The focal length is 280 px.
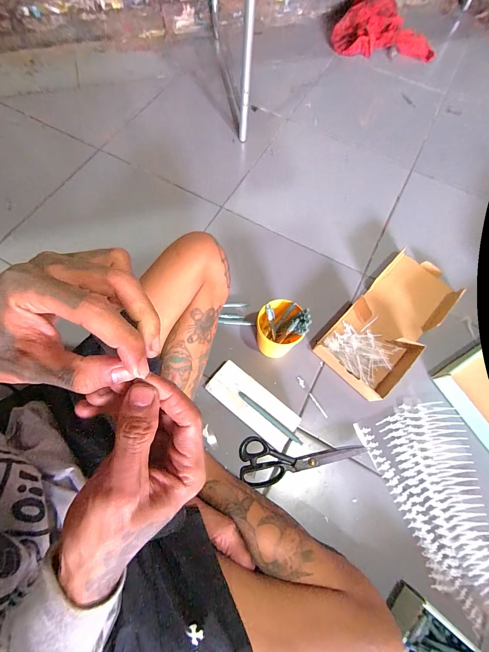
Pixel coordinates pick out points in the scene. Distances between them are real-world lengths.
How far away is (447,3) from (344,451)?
1.57m

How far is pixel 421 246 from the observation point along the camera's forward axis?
683 mm

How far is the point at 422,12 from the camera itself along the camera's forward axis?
1018 mm

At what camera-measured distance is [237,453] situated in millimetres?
517

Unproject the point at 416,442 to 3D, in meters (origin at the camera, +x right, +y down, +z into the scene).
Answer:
(0.334, 0.227, 0.537)

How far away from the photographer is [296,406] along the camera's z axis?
555mm

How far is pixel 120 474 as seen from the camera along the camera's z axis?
158 millimetres

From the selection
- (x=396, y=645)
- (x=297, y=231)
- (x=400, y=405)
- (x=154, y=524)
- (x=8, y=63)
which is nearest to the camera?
(x=154, y=524)

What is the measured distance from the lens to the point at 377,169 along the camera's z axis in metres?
0.73

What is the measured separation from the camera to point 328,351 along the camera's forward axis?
22.69 inches

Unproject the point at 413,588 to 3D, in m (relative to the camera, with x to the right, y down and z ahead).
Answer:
(0.271, 0.421, 0.441)

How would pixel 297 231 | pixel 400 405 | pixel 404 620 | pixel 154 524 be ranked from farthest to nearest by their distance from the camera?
pixel 297 231 → pixel 400 405 → pixel 404 620 → pixel 154 524

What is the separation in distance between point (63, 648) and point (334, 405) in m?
0.49

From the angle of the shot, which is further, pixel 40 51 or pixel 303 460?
pixel 40 51

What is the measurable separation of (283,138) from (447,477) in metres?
0.91

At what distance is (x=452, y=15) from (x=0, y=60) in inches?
60.39

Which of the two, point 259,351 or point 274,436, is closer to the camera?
point 274,436

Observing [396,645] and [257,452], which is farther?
[257,452]

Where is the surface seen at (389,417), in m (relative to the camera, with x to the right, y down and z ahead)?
(0.291, 0.183, 0.553)

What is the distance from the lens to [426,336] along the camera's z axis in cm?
59.3

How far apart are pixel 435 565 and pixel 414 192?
81.0 centimetres

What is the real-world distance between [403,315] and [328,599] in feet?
1.73

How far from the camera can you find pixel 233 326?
0.61 metres
